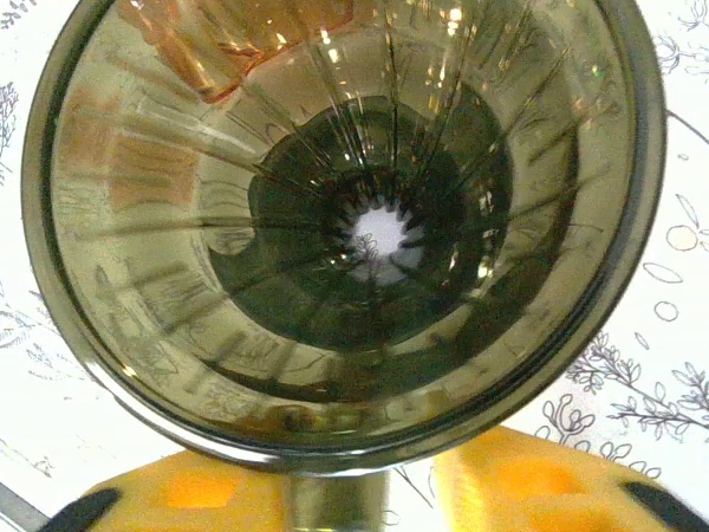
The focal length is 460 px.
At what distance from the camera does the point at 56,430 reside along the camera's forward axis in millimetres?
165

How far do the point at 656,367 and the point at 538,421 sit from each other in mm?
38

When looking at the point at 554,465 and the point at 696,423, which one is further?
the point at 696,423

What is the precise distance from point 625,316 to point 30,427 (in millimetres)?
205

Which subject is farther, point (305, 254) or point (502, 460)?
point (305, 254)

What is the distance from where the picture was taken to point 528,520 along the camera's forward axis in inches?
2.30

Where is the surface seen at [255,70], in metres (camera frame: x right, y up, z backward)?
(-0.025, 0.050, -0.118)

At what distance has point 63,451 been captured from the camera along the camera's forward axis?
16.3 centimetres

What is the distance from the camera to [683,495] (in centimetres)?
12.6

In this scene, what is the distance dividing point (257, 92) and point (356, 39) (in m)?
0.030

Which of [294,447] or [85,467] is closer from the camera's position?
[294,447]

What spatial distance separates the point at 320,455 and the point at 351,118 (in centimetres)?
10.1

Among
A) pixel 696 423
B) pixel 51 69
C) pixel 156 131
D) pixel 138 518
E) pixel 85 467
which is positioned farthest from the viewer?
pixel 85 467

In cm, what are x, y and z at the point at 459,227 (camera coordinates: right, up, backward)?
(3.0, 1.1, -13.0)

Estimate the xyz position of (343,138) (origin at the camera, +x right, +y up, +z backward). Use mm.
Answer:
(-3, 38, -138)

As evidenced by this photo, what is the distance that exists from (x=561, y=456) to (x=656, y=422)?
8.2 centimetres

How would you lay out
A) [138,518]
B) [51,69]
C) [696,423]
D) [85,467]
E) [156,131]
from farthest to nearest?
[85,467]
[696,423]
[156,131]
[51,69]
[138,518]

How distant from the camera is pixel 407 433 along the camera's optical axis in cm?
6.1

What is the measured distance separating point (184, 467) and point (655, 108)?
8.4cm

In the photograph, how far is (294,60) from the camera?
4.84 inches

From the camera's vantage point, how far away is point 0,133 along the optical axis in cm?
19.0

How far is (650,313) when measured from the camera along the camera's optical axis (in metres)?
0.135

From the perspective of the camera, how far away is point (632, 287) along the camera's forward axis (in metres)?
0.136
